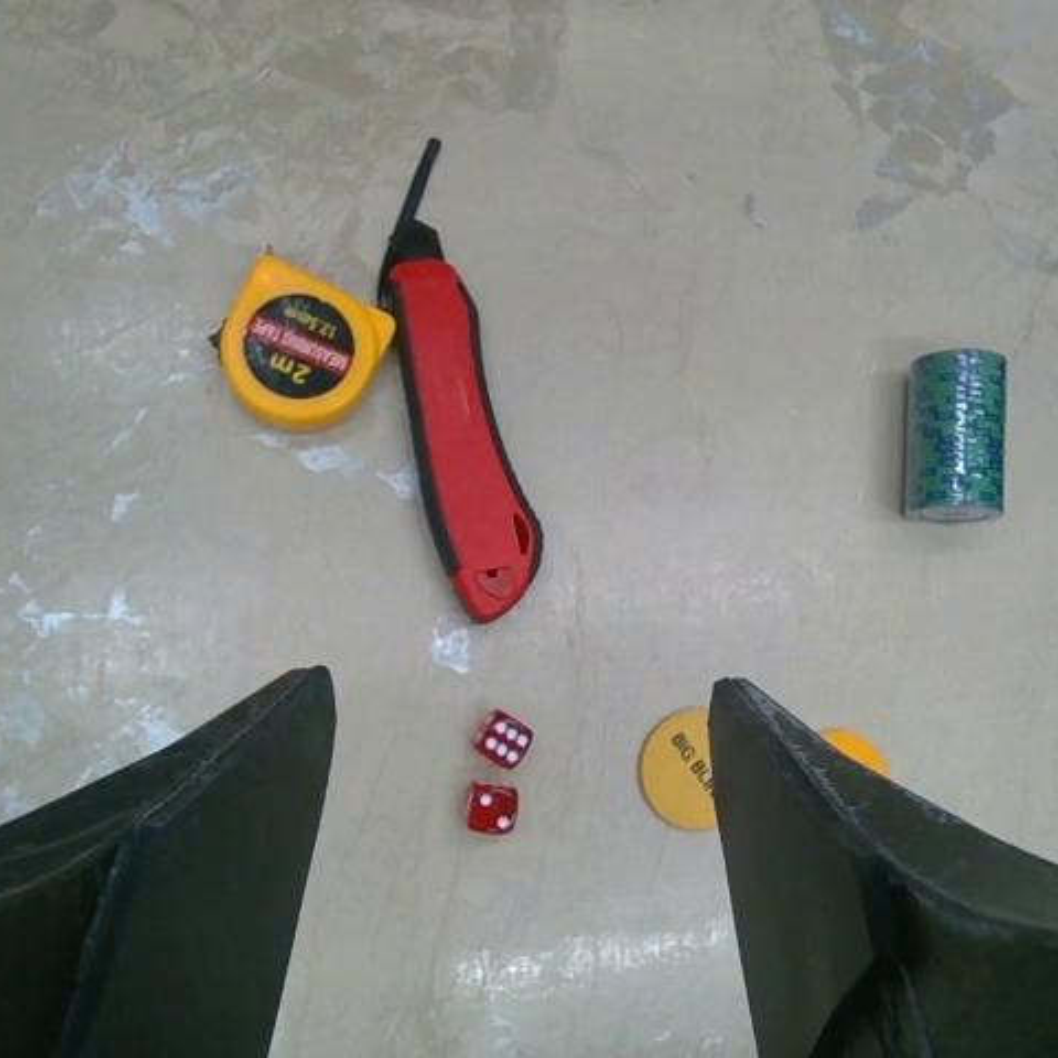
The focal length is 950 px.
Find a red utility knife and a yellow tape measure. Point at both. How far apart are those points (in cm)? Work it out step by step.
Red utility knife: at (481, 519), depth ≈ 36.0 cm
Yellow tape measure: at (305, 336), depth ≈ 35.3 cm
Difference in the image plane ≈ 9.4 cm
Depth difference = 36.0 − 35.3 = 0.7 cm
Straight-line distance = √(difference in the image plane² + depth difference²) = √(9.4² + 0.7²) = 9.4 cm
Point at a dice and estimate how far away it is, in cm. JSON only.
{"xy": [505, 739], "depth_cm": 36.0}
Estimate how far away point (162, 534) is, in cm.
35.3
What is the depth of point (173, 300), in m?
0.363
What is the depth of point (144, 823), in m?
0.085
